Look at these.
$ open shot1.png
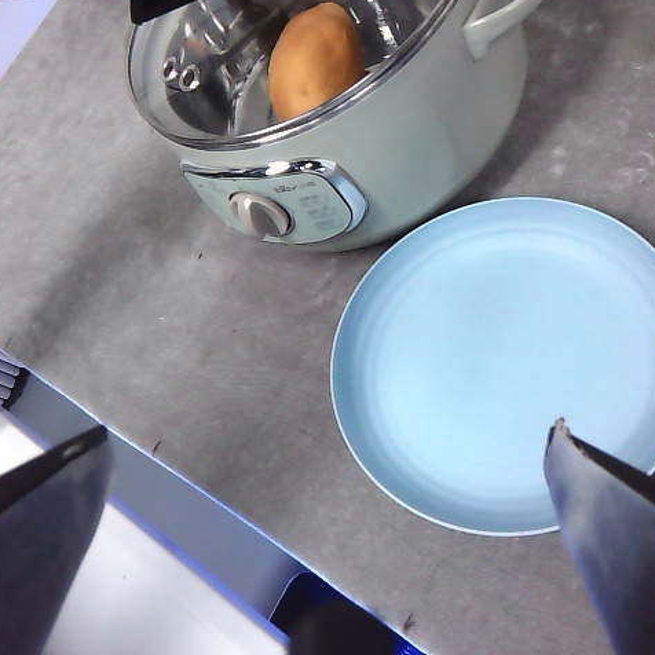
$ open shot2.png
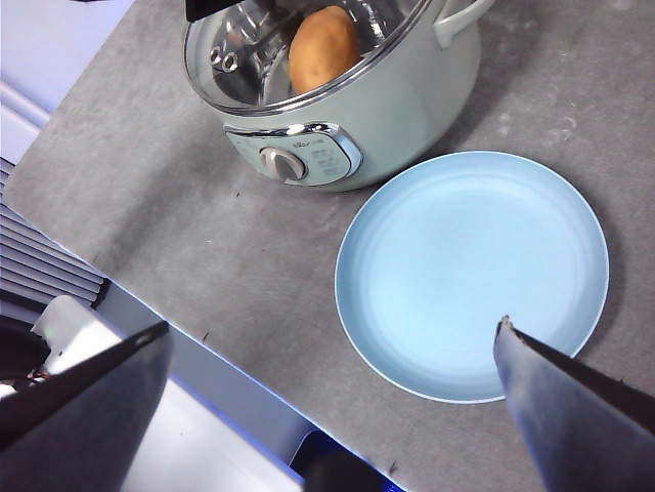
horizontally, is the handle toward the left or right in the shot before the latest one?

Right.

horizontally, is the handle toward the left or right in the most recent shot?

Right.

